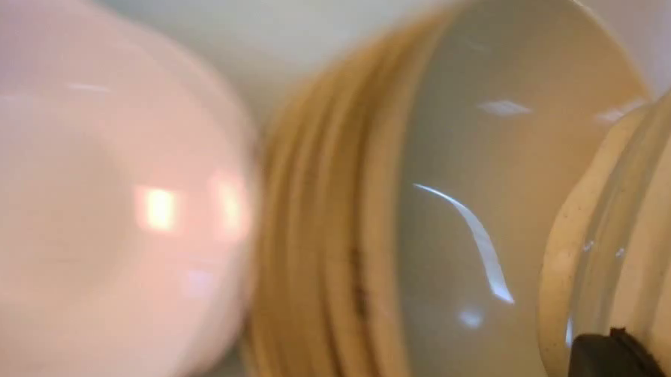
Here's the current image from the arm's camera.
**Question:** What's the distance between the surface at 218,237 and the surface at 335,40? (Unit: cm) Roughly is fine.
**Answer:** 16 cm.

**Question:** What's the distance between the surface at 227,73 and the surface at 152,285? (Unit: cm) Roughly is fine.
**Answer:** 13 cm.

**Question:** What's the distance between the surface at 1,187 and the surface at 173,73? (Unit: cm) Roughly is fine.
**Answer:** 7 cm.

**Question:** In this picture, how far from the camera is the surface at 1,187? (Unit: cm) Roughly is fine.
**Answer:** 23 cm.

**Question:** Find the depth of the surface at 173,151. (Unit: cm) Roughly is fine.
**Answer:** 24 cm.

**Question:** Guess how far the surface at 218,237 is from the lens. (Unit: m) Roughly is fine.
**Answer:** 0.24 m.

